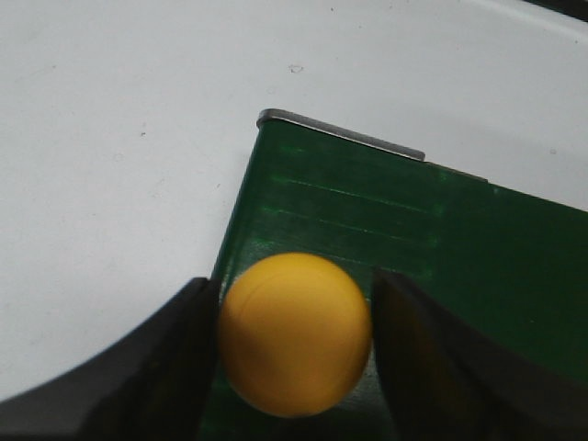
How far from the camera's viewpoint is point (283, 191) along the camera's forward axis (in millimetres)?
204

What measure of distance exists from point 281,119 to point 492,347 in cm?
15.2

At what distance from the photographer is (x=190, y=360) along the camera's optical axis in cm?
9.5

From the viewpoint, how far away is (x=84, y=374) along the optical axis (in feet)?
0.24

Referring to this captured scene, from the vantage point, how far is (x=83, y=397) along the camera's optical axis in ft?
0.21

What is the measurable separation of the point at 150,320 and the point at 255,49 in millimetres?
247

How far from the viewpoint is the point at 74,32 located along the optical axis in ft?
0.97

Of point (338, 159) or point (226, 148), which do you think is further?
point (226, 148)

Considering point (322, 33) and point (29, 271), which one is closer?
point (29, 271)

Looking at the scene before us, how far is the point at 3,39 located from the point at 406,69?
0.26 meters

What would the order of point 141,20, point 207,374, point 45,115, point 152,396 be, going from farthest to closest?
point 141,20 > point 45,115 > point 207,374 > point 152,396

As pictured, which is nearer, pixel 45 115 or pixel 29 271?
pixel 29 271

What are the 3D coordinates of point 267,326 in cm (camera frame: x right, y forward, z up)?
(-0.7, 11.0, -3.1)

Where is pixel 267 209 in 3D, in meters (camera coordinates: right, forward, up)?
(-0.012, 0.201, -0.004)

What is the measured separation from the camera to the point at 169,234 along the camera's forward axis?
0.860ft

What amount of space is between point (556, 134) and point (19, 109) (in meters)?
0.35

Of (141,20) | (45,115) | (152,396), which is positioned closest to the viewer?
(152,396)

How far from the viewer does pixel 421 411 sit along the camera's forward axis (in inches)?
3.57

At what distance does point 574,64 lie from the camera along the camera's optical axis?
1.084ft

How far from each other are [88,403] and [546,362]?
0.19m

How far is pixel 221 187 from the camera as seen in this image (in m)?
0.27

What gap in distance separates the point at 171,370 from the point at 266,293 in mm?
33

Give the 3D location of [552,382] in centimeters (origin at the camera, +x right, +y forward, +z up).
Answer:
(4.0, 7.0, -2.8)
